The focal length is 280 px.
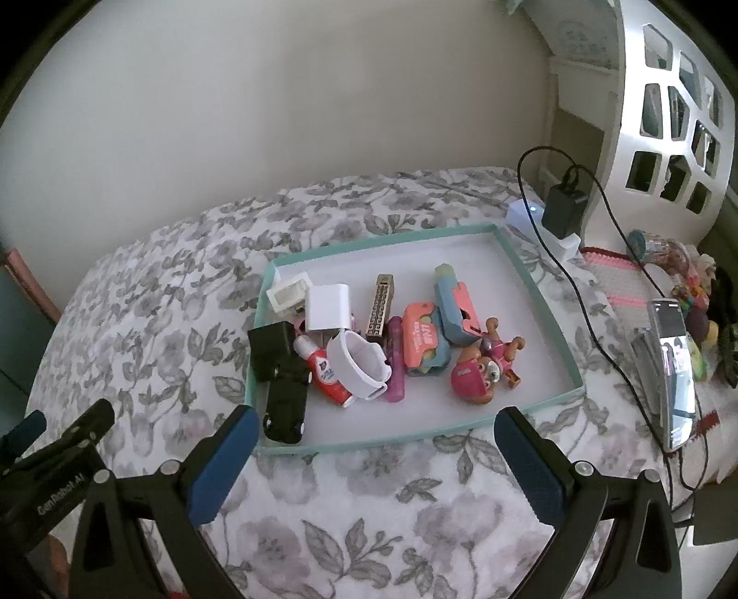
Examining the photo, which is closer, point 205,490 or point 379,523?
point 205,490

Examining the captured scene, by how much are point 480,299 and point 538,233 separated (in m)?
0.125

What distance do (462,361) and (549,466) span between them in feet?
0.535

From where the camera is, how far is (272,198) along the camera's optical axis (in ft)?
1.683

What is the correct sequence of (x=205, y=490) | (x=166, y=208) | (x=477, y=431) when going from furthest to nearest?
(x=166, y=208)
(x=477, y=431)
(x=205, y=490)

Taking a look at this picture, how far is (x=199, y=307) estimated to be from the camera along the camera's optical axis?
355 mm

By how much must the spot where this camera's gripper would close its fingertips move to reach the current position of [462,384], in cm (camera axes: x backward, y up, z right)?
(-8.4, -1.0, 6.9)

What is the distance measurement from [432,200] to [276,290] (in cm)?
29.1

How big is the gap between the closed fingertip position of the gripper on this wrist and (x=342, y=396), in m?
0.109

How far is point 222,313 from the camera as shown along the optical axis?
0.341 m

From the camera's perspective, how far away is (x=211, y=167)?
19.73 inches

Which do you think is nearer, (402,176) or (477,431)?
(477,431)

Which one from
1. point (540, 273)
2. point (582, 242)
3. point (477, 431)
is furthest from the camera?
point (582, 242)

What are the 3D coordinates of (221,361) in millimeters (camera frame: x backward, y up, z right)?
(-295, -43, -178)

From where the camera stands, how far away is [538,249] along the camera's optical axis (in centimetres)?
33.7

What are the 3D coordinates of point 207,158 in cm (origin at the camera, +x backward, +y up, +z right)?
(-48.3, 37.8, -37.9)

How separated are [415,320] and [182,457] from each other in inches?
11.25

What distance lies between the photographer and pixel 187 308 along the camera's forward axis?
36.0cm

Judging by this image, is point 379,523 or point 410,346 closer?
point 379,523

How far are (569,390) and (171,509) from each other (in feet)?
0.946

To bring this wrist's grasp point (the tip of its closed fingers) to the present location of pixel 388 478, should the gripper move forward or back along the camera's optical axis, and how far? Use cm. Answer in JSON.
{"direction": "forward", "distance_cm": 7.6}

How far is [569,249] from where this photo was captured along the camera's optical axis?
304 mm

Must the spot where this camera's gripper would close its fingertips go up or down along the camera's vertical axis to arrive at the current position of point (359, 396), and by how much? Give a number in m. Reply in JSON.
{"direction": "down", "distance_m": 0.022}

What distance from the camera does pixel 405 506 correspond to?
0.623 feet

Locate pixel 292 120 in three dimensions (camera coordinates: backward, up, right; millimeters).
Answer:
(-447, 413, -165)

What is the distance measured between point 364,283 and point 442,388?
0.154 m

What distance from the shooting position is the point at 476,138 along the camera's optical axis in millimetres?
478
